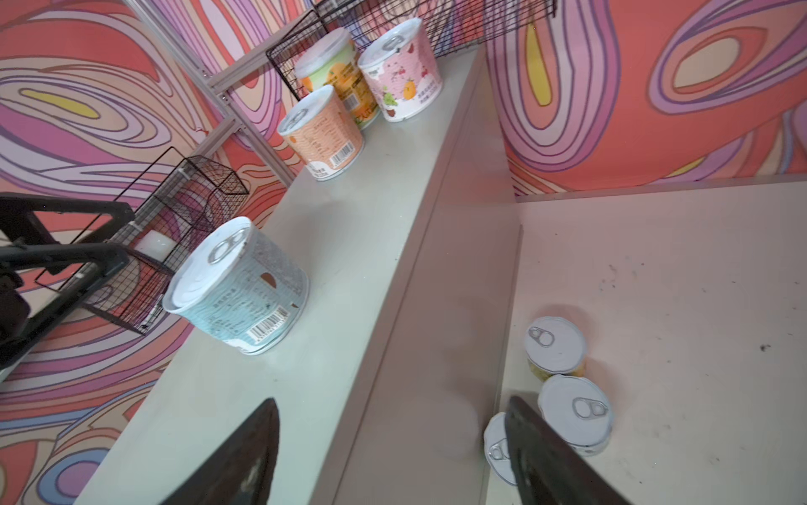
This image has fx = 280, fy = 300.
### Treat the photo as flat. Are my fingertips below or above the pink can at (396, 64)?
below

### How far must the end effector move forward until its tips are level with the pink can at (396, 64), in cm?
approx. 26.3 centimeters

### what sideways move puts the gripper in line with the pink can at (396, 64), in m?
right 0.013 meters

